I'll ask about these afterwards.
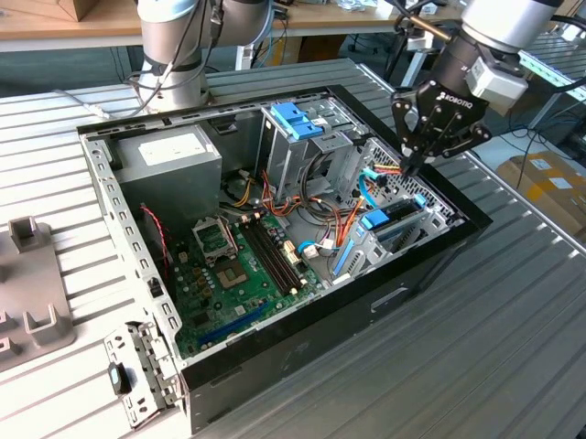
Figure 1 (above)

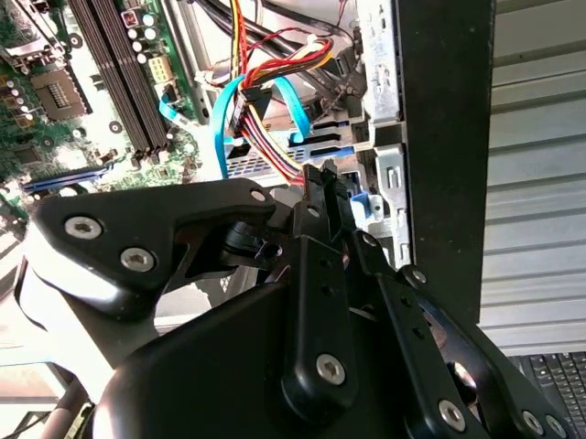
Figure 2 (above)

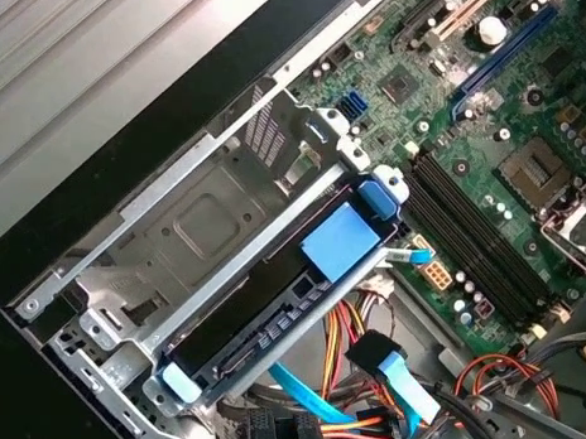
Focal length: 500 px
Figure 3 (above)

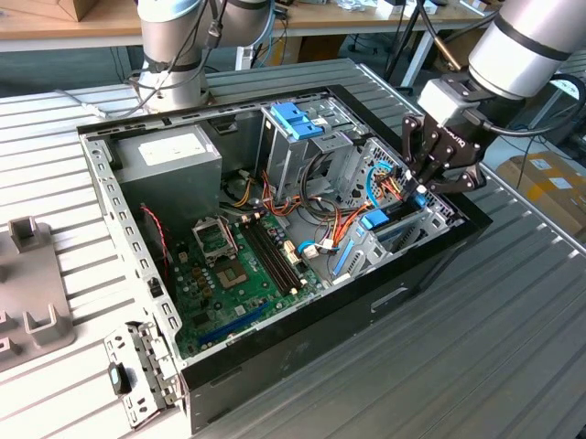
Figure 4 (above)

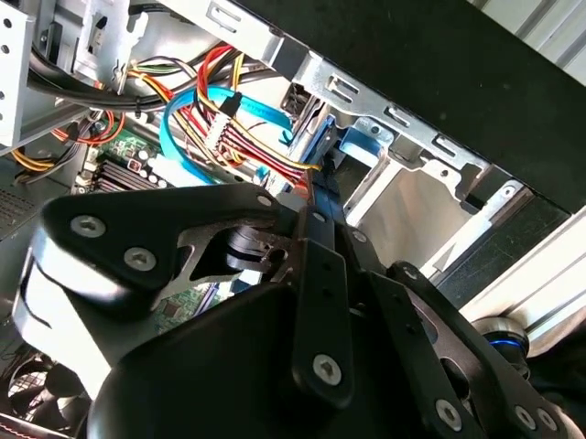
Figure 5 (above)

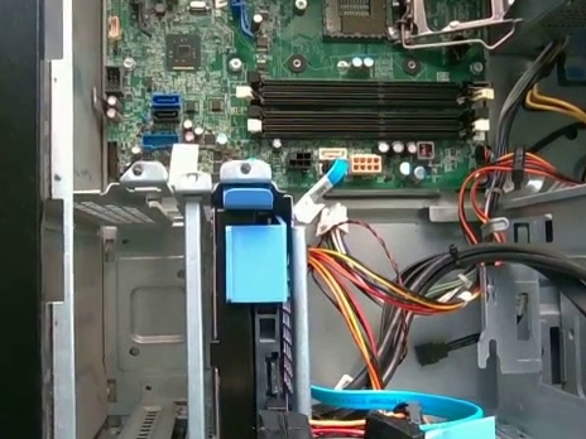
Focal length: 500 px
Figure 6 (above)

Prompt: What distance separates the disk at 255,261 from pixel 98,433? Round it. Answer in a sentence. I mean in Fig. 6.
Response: My estimate is 16 centimeters.

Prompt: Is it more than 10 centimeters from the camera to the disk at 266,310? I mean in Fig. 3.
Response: Yep

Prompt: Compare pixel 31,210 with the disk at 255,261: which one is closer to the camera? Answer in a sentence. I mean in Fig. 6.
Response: Pixel 31,210 is nearer the lens.

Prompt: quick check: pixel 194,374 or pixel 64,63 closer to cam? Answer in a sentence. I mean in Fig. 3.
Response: The nearer one is pixel 194,374.

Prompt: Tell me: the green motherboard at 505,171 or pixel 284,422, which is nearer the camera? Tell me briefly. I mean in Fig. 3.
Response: Going with pixel 284,422.

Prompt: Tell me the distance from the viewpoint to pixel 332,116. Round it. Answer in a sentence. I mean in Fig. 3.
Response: The camera is 21 centimeters from pixel 332,116.

